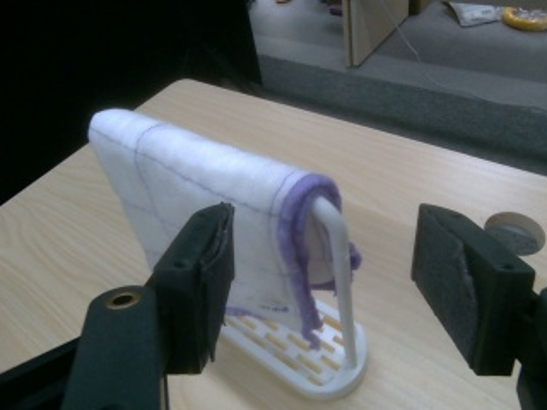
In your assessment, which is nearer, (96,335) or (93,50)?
(96,335)

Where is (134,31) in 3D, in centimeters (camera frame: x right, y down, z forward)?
(-45.2, -56.6, 122.4)

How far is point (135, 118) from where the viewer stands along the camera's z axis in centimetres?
19.2

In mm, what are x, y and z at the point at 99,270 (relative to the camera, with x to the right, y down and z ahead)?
(-181, 69, 394)

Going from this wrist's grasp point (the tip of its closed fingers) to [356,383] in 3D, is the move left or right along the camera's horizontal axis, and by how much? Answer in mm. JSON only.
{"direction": "right", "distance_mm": 45}

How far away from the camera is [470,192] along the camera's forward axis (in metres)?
0.363

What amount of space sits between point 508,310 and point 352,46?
5.727 feet

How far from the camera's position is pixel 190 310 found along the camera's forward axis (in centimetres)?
7.0

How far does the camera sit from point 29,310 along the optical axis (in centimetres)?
37.7

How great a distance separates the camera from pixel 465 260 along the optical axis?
0.248 feet

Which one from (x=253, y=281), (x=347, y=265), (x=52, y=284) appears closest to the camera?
(x=347, y=265)

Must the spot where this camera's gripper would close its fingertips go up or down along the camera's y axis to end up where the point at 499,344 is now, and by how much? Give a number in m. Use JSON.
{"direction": "down", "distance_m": 0.019}

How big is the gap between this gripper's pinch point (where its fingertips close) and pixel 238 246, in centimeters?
7.3

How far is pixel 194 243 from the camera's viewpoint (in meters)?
0.079

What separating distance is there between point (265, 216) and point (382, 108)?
4.781ft

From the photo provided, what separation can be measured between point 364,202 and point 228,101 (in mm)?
285

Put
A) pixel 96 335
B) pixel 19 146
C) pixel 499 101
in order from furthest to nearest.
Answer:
pixel 499 101, pixel 19 146, pixel 96 335

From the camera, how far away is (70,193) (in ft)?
1.588

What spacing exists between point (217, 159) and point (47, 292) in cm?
32.8

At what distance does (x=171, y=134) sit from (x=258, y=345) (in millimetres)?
177

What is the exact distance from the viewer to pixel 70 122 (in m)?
1.136

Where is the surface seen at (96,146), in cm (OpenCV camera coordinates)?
(-9.4, -3.1, 20.1)

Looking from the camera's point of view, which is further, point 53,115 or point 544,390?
point 53,115

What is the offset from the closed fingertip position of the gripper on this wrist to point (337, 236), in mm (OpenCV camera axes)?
(12, 4, 36)

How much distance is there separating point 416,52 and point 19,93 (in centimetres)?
155.8

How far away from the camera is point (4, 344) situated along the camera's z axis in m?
0.356

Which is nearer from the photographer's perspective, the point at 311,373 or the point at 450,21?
the point at 311,373
